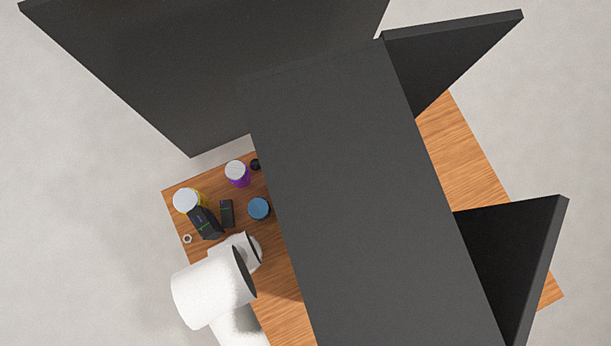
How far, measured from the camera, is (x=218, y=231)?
97.3 cm

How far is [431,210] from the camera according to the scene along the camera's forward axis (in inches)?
16.03

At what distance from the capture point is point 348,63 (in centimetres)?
43.6

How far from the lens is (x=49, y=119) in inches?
79.19

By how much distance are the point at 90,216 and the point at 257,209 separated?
55.11 inches

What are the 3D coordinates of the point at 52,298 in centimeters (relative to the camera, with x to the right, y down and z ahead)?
(-131.7, 65.6, 183.7)

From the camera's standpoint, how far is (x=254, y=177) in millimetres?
1121

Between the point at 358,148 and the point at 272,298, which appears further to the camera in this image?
the point at 272,298

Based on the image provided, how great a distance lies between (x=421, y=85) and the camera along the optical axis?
63.2cm

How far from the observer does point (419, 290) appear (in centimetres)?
39.0

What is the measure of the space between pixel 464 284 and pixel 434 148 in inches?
33.35

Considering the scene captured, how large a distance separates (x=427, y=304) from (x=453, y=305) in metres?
0.029

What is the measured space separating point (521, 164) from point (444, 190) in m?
1.301

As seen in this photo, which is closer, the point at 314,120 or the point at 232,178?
the point at 314,120

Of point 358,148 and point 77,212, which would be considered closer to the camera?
point 358,148

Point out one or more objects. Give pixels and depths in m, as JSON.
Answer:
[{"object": "jar", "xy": [259, 209], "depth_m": 0.998}, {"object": "box", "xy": [227, 213], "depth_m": 1.055}]

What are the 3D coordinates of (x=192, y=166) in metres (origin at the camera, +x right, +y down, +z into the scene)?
(-0.644, -0.039, 2.010)

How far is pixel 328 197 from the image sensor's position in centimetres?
40.3
